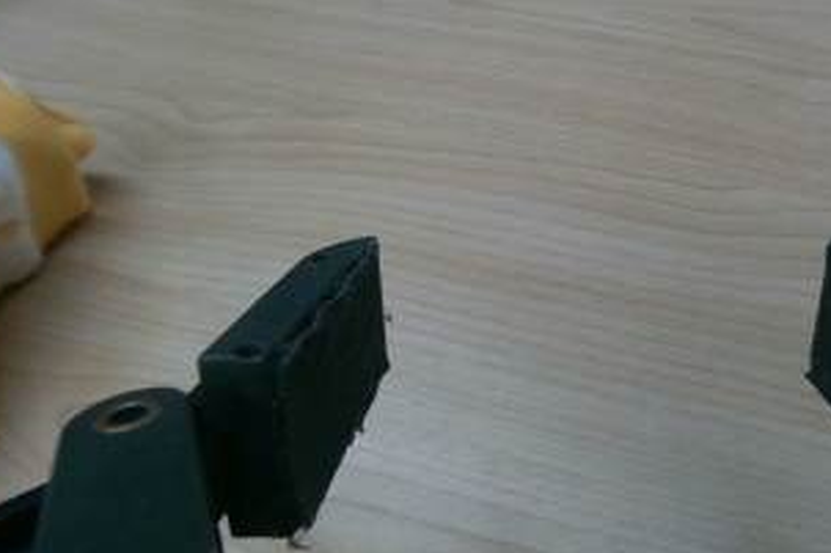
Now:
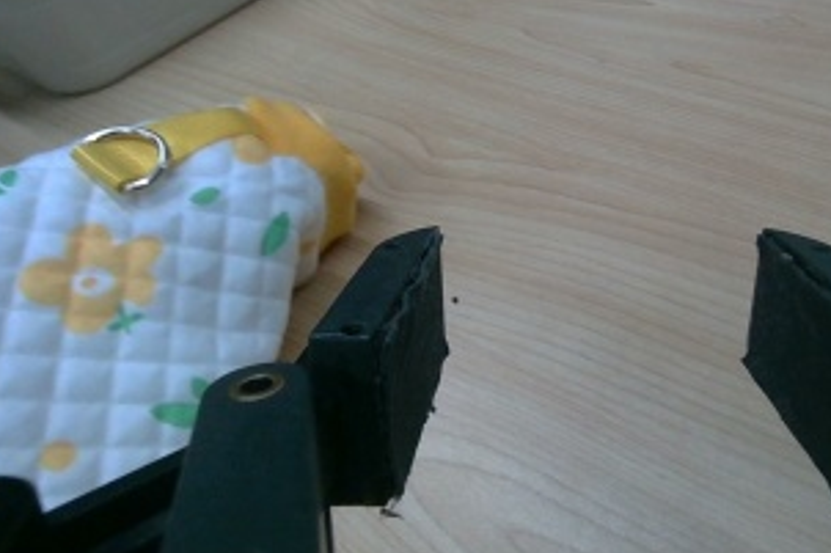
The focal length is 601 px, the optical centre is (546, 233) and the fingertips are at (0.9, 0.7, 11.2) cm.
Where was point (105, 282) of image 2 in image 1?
out of view
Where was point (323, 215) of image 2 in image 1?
[19, 191]
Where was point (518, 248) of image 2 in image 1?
[281, 202]
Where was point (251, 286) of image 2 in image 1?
out of view
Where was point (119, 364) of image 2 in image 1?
out of view
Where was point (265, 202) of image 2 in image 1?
out of view
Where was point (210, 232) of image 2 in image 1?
out of view
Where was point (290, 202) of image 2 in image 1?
out of view
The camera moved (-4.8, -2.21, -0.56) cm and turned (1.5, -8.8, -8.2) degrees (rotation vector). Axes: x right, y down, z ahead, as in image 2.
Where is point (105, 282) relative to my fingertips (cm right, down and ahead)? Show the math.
Match in image 1: out of view, so can't triangulate
Estimated depth: about 15.8 cm
Right of the camera = (x - centre x) * depth / focal length = (105 - 546) * 15.8 / 601 = -11.6 cm
Down from the camera = (y - centre y) * depth / focal length = (282 - 233) * 15.8 / 601 = 1.3 cm
From the fingertips = (right, down, depth) - fingertips = (-11.6, 1.3, 15.8) - (0.9, 0.7, 11.2) = (-12.5, 0.6, 4.6) cm
Between the fingers? no
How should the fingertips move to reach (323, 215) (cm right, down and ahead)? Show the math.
Match in image 1: (19, 191)
Lens distortion: small
Corrected for the turn = (19, 191) rotated by (-1.5, 8.8, 8.2) degrees = (173, 150)
Disparity in x = 173 - 323 = -150 px
Pixels from centre = 173 - 546 = -373 px
Depth = (focal length * move right - pixels from centre * move ahead) / disparity = (601 * (-4.8) - (-373) * (-0.56)) / (-150) = (-2884.8 - 208.88) / (-150) = -3093.68 / (-150) = 20.6 cm
Right of the camera = (x - centre x) * depth / focal length = (323 - 546) * 20.6 / 601 = -7.6 cm
Down from the camera = (y - centre y) * depth / focal length = (215 - 233) * 20.6 / 601 = -0.6 cm
From the fingertips = (right, down, depth) - fingertips = (-7.6, -0.6, 20.6) - (0.9, 0.7, 11.2) = (-8.5, -1.3, 9.4) cm
Between the fingers? no
